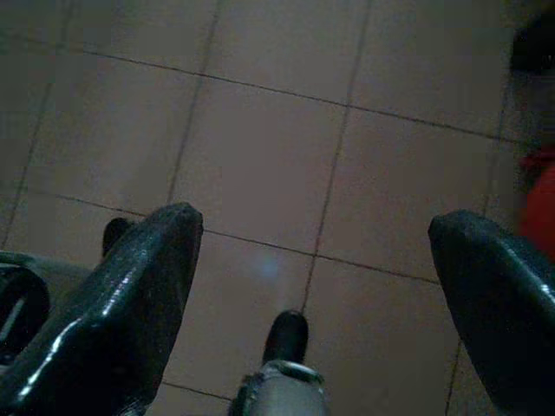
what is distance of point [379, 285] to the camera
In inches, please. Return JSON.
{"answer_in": 26}
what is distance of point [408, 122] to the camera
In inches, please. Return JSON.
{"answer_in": 27}
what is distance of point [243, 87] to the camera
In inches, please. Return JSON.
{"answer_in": 27}
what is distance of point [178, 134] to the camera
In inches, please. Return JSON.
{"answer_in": 27}
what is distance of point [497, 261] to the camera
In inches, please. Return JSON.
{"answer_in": 3}
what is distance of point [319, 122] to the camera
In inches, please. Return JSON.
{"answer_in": 27}
